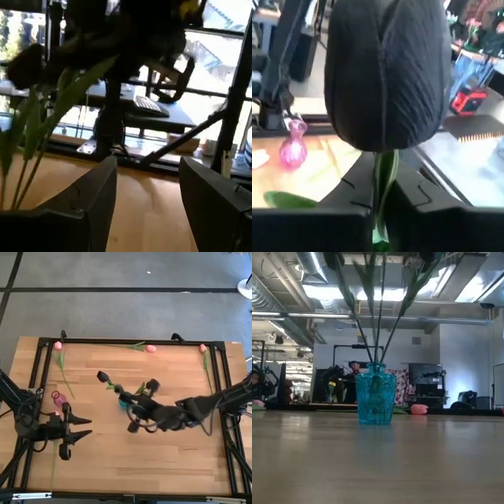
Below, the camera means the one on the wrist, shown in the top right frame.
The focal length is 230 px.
Distance from pixel (429, 95) to the dark tulip at (384, 73)?
Answer: 0.7 inches.
How far back from the lens is pixel (309, 140)?
Options: 42.3 inches | 23.0 inches
Answer: 23.0 inches
Estimate depth: pixel (371, 112).
Options: 3.0 inches | 4.8 inches | 7.7 inches
Answer: 3.0 inches
Give the depth of the dark tulip at (384, 73) relative to the camera.
Options: 1.3 inches | 2.8 inches
Answer: 2.8 inches
Pixel (346, 200) is how far from the camera?
Options: 2.4 inches | 4.6 inches | 8.6 inches | 1.3 inches
Answer: 2.4 inches
which is nearer, pixel (429, 95) or pixel (272, 18)
Options: pixel (272, 18) | pixel (429, 95)
Answer: pixel (429, 95)
Please tell me the depth of pixel (401, 68) as seen from the camera.
Options: 2.8 inches | 5.2 inches
Answer: 2.8 inches
